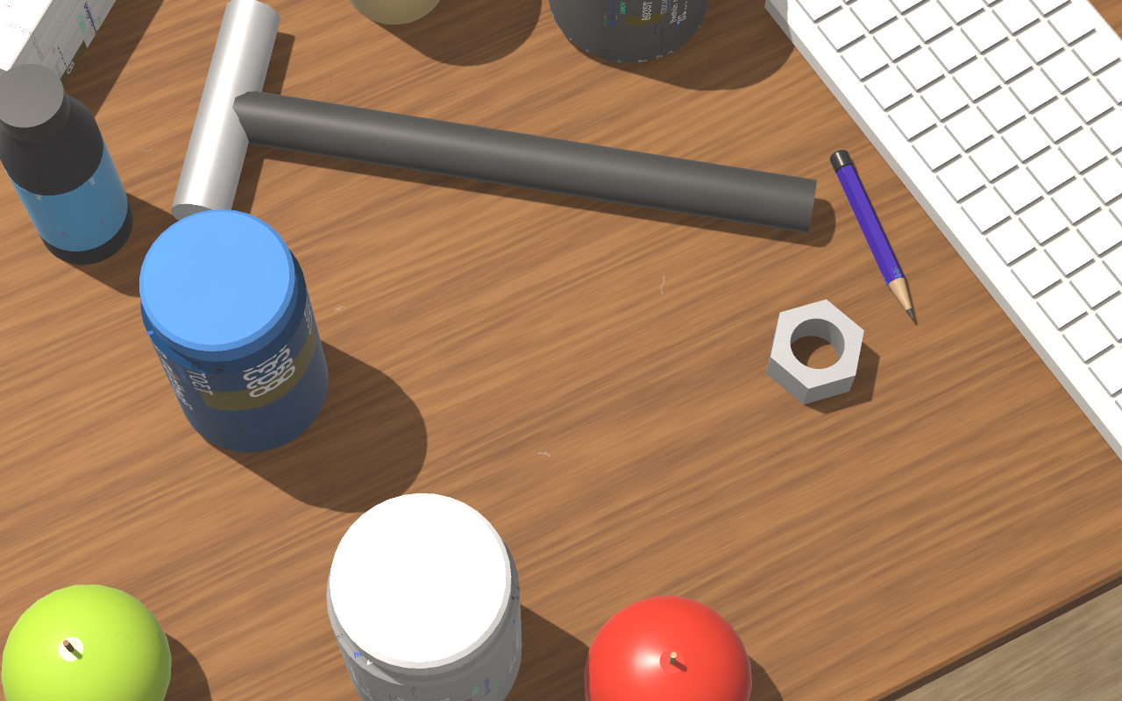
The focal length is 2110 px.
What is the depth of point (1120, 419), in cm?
93.7
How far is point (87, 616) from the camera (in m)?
0.85
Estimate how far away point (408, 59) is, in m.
1.02
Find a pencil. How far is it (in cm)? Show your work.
Position in the image: (870, 227)
Opposite edges: (837, 152), (913, 318)
Size in pixels = √((913 - 837)² + (318 - 152)²) = 183 px
Actual size ≈ 8.8 cm
Distance from the camera = focal length · actual size / size in pixels = 2110 · 8.8 / 183 = 101.5 cm
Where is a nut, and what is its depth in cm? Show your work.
Position in the image: (822, 327)
Opposite edges: (804, 404), (826, 299)
Size in pixels = √((826 - 804)² + (404 - 299)²) = 107 px
Actual size ≈ 4.8 cm
Distance from the camera = focal length · actual size / size in pixels = 2110 · 4.8 / 107 = 94.7 cm
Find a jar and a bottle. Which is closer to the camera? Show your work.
Jar: pixel (426, 603), depth ≈ 79.8 cm
Bottle: pixel (61, 167), depth ≈ 89.4 cm
Depths: 79.8 < 89.4
Closer: jar
